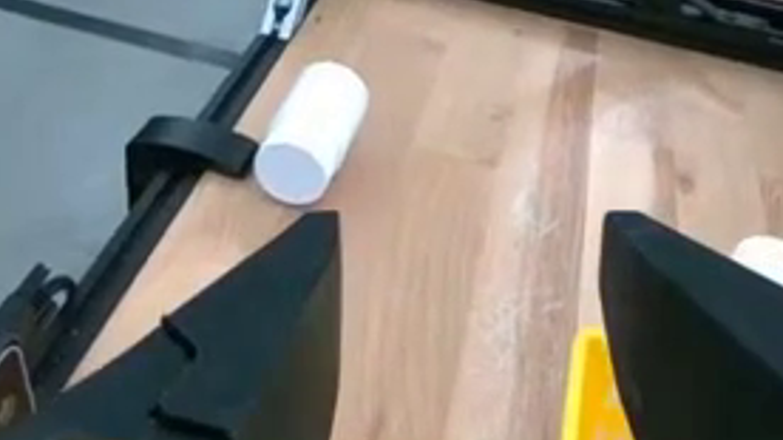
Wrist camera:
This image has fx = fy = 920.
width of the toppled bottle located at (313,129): 1.5 inches
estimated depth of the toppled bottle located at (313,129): 16.9 inches
